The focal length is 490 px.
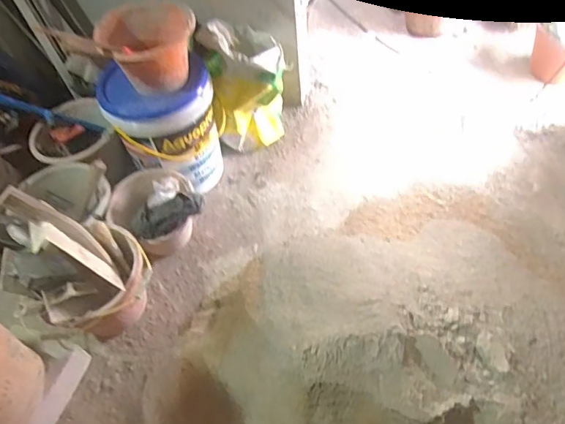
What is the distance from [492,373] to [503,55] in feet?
4.267

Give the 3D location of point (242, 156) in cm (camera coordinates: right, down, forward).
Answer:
(-13.5, -18.9, 166.9)

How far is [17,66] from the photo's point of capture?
168.4cm

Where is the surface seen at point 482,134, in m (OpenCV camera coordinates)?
(0.673, -0.262, 1.661)

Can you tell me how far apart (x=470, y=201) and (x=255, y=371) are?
2.650 ft

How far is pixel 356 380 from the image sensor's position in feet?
3.417

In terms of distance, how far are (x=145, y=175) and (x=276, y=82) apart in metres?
0.479

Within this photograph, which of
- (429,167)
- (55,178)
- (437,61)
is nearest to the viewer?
(55,178)

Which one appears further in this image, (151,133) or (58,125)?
(58,125)

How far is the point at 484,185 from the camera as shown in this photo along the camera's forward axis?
1.551 m

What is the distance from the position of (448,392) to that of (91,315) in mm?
809

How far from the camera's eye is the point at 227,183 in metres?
1.616

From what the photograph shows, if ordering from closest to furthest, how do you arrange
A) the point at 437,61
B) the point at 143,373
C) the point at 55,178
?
the point at 143,373 → the point at 55,178 → the point at 437,61

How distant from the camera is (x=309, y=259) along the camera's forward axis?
1.376m

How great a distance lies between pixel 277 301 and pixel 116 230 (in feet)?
1.497

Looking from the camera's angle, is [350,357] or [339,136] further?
[339,136]

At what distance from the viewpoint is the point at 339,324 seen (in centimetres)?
109.4

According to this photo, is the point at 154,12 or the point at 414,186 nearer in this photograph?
the point at 154,12

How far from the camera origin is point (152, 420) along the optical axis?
1.207 metres

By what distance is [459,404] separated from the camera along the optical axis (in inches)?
39.72

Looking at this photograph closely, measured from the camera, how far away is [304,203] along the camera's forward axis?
5.073ft

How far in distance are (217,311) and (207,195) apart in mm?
407

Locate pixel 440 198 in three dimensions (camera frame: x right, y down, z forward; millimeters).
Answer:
(479, -41, 1500)
